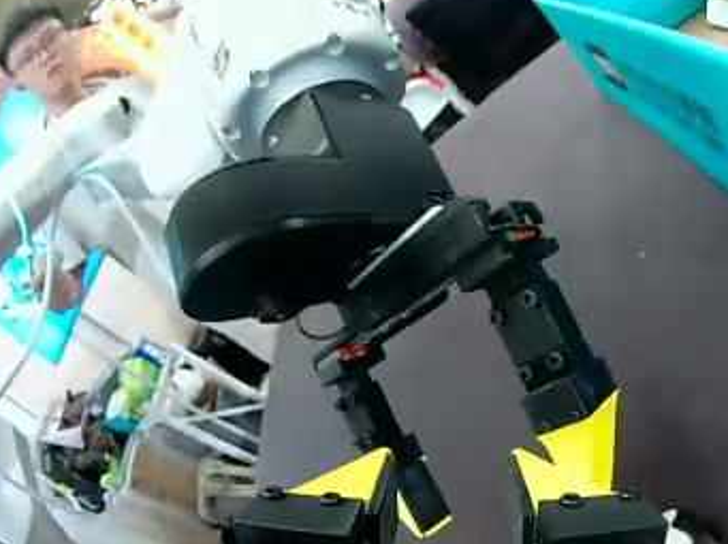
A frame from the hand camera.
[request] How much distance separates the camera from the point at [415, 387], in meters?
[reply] 0.424
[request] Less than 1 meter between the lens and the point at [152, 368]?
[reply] Nope.
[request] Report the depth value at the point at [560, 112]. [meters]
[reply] 0.499
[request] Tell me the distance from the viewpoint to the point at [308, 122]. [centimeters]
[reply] 15.9
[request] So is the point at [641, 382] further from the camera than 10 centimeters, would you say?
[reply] Yep.
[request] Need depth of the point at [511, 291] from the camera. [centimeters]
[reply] 13.2
